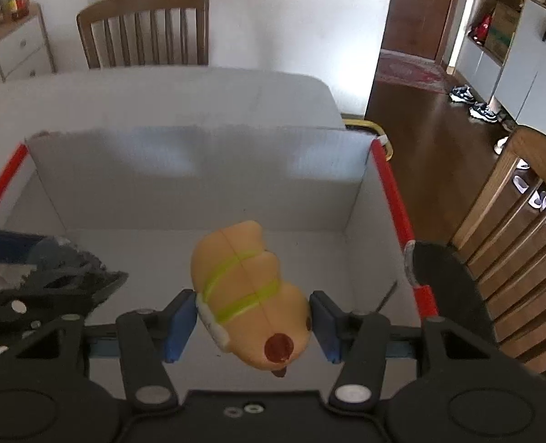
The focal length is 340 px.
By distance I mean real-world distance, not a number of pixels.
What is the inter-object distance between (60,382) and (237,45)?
4.089 feet

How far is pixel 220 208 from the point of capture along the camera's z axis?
282mm

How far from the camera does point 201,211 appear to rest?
0.283 m

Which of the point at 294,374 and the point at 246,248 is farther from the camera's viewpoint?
the point at 294,374

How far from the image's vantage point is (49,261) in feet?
0.486

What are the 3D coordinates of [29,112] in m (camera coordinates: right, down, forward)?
(-0.399, -0.181, 0.430)

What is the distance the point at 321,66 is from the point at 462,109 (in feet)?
5.112

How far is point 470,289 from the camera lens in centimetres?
63.8

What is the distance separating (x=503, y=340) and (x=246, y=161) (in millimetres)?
655

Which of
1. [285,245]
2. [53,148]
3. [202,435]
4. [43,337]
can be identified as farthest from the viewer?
[285,245]

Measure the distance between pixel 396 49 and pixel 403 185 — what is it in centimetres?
174.0

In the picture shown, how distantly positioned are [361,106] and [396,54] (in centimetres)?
174.1

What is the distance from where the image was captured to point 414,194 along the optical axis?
148.7 cm

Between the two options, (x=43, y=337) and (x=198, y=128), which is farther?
(x=198, y=128)

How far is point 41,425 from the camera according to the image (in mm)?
38

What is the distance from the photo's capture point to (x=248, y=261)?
0.456 ft

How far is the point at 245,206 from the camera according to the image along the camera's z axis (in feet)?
0.924

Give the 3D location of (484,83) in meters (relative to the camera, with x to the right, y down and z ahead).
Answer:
(1.605, -1.023, 2.029)

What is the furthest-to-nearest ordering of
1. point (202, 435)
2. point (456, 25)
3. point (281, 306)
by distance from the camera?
point (456, 25) > point (281, 306) > point (202, 435)

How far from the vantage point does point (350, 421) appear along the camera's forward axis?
5.0cm

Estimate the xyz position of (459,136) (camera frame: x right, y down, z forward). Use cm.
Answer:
(118.8, -53.5, 186.6)

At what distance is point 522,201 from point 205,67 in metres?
0.635
